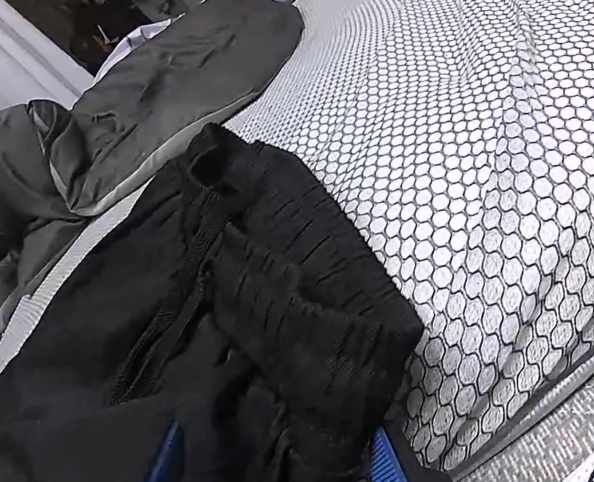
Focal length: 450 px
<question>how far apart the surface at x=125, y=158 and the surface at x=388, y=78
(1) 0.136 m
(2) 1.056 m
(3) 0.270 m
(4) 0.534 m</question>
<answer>4</answer>
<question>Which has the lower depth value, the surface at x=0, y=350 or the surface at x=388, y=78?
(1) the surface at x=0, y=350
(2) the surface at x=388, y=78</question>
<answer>2</answer>
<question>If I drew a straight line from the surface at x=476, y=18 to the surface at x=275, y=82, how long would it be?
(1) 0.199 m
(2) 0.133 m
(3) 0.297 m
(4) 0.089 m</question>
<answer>3</answer>
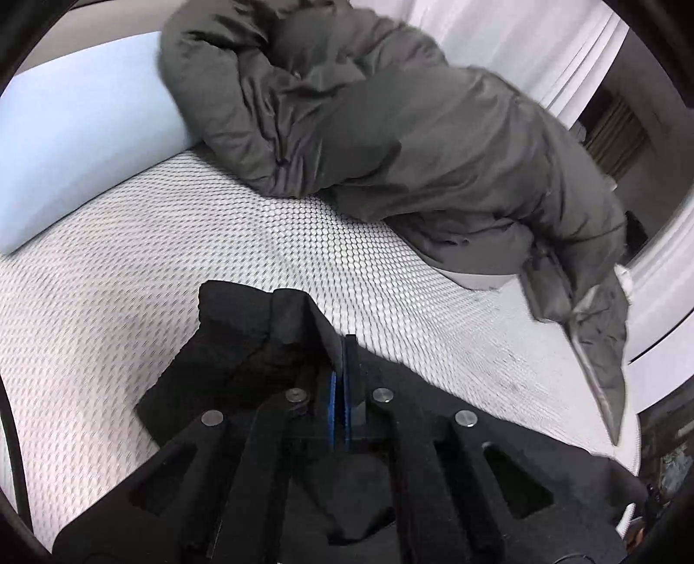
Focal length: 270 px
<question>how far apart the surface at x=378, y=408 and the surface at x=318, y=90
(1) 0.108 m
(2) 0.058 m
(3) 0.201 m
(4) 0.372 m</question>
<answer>4</answer>
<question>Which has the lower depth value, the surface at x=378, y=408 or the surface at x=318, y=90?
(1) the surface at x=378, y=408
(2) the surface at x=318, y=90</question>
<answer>1</answer>
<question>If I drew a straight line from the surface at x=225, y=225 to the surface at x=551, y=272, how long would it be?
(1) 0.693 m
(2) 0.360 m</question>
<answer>1</answer>
